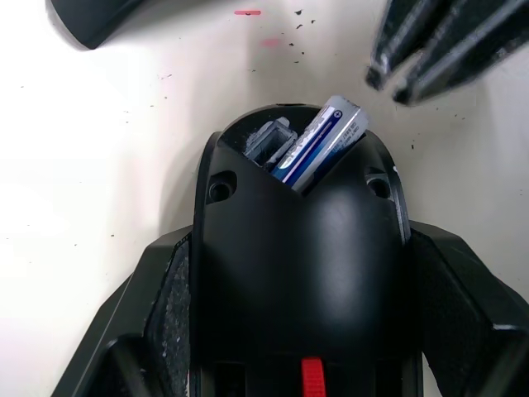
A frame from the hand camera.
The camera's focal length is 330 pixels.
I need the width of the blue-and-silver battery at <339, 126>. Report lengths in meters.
0.012 m.
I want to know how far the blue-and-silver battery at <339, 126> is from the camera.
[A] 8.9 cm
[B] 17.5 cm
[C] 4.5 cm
[A] 8.9 cm
